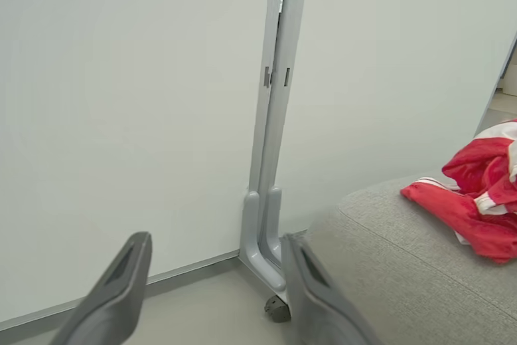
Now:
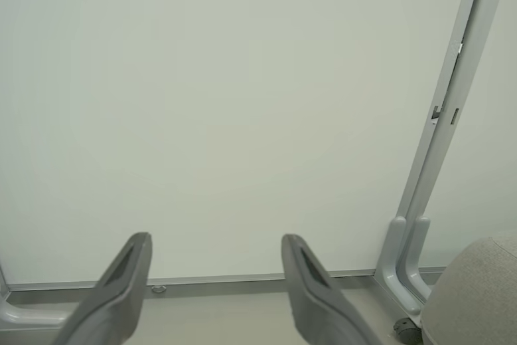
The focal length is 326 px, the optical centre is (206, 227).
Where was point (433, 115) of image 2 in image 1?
[266, 78]
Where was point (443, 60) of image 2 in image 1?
[266, 13]
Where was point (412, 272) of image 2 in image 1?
[274, 246]
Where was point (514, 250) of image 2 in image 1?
[360, 218]
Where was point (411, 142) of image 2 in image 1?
[249, 110]
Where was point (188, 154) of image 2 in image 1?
out of view
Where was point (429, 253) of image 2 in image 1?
[285, 222]
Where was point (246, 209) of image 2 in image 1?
[73, 216]
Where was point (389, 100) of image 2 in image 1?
[216, 62]
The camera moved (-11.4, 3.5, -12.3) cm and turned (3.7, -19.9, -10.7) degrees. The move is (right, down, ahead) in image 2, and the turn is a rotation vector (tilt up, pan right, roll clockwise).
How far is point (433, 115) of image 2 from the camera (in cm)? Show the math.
Same point in image 1: (266, 78)
Lens distortion: too large to triangulate
Estimated depth ≈ 68.6 cm
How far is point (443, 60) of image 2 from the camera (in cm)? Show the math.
Same point in image 1: (266, 13)
Lens distortion: too large to triangulate
Estimated depth ≈ 63.0 cm
